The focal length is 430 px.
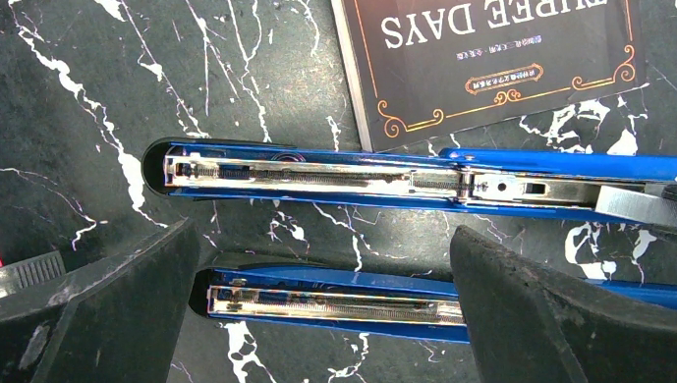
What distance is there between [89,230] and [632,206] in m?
0.253

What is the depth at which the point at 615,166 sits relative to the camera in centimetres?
20.5

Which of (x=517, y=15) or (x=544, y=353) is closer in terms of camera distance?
(x=544, y=353)

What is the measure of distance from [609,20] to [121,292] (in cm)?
23.2

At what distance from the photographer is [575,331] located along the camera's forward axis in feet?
0.250

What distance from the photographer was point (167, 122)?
0.661ft

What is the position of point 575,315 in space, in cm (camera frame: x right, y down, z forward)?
(4.2, 2.2, 7.6)

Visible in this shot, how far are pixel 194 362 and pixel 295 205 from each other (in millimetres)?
99

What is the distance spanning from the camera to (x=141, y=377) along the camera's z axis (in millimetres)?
106

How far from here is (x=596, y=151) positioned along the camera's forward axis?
221 mm

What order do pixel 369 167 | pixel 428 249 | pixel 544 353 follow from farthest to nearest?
pixel 428 249 → pixel 369 167 → pixel 544 353

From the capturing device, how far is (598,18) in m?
0.201

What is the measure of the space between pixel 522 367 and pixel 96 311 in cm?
9.2

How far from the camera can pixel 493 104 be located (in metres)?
0.202

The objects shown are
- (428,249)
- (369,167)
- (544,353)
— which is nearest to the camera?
(544,353)

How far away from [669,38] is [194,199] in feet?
0.829

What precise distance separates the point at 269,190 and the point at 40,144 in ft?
0.375

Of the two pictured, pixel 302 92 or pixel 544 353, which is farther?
pixel 302 92

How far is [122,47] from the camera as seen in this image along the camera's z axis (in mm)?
194

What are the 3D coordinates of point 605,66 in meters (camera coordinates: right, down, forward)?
(0.129, -0.060, 0.204)

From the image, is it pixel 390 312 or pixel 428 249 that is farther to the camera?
pixel 428 249

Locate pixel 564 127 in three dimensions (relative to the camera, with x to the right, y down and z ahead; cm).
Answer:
(11.5, -3.3, 21.8)

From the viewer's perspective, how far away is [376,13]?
183 millimetres
